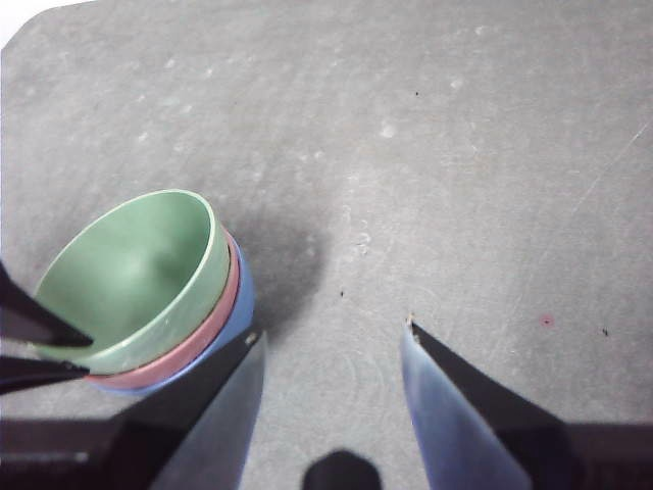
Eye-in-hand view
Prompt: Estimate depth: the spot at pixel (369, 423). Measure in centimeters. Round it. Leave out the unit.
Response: 33

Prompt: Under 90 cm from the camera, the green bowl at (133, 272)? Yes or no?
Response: yes

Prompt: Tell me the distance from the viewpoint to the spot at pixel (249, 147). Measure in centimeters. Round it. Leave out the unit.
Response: 52

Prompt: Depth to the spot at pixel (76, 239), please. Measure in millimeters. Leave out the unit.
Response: 359

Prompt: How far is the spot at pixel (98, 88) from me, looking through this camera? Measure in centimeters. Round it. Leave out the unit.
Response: 67

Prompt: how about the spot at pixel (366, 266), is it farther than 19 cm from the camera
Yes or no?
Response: yes

